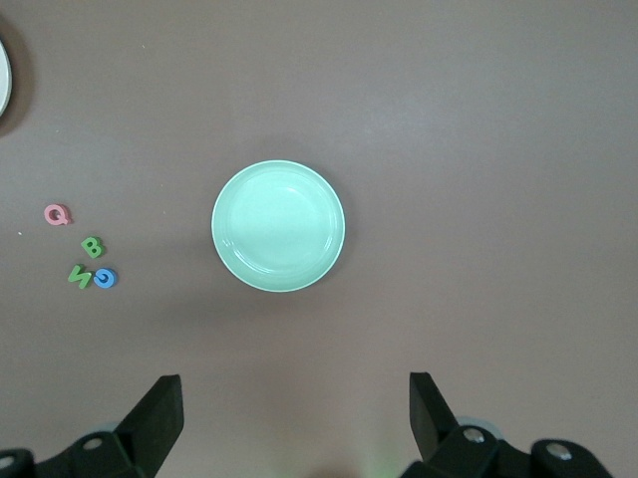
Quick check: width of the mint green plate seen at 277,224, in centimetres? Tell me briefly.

19.7 cm, roughly.

